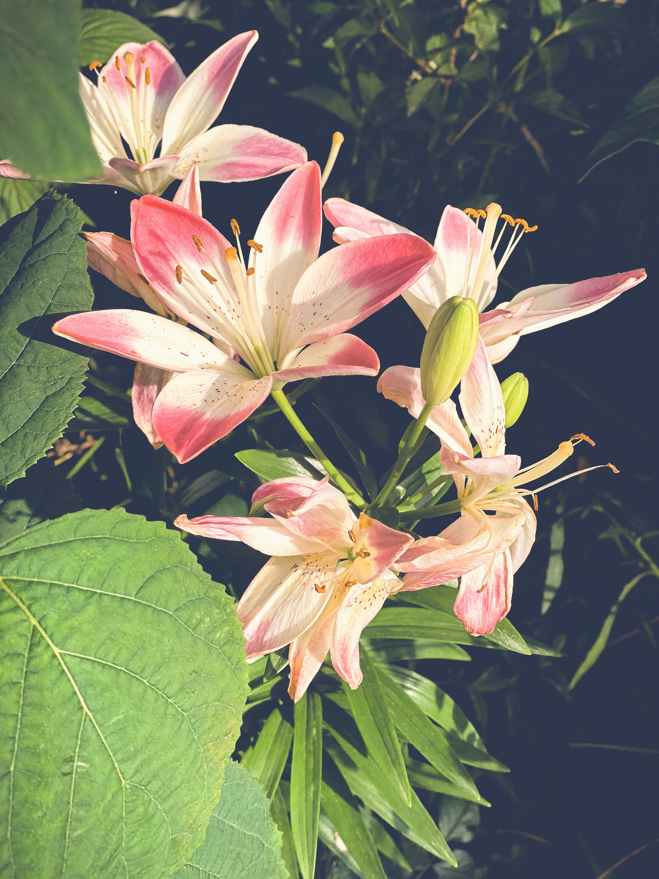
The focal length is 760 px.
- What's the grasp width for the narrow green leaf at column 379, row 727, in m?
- 0.019 m
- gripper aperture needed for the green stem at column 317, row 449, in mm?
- 4 mm
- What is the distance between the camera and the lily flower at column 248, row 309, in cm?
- 36.7 cm
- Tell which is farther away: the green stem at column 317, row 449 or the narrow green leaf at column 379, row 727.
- the narrow green leaf
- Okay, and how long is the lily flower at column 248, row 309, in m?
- 0.173 m
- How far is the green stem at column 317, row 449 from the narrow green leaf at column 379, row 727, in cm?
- 17.1 cm
